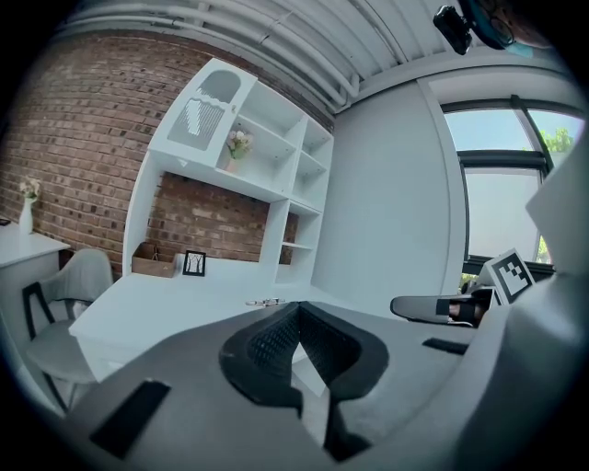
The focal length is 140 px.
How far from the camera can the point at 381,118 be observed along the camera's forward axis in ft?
3.23

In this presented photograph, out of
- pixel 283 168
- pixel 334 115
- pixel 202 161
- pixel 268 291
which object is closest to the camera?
pixel 202 161

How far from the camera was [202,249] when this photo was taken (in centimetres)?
78.0

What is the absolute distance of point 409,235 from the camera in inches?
29.73

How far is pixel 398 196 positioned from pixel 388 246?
1.193ft

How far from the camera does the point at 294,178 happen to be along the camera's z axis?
0.79 m

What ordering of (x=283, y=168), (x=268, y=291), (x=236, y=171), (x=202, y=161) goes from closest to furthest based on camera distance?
1. (x=202, y=161)
2. (x=268, y=291)
3. (x=236, y=171)
4. (x=283, y=168)

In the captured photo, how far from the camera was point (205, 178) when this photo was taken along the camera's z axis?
638 mm

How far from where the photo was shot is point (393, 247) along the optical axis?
2.711ft

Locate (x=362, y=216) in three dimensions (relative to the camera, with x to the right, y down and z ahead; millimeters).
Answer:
(530, -143, 1040)

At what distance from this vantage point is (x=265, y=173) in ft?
2.98

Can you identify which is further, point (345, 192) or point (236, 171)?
point (345, 192)

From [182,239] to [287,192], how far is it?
0.69 meters

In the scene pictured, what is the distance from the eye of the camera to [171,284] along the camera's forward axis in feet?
1.52

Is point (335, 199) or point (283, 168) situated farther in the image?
point (335, 199)

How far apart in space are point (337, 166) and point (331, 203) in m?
0.43

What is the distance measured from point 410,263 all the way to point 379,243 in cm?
25.4

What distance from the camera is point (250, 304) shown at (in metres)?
0.51

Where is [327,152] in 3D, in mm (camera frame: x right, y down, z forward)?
(253, -657, 1000)

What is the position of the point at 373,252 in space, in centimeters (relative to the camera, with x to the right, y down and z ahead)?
(56.4, 13.1, 92.9)

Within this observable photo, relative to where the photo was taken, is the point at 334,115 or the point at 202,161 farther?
the point at 334,115

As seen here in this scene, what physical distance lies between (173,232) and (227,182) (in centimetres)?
44.6

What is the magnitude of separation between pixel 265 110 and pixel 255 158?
1.194 feet
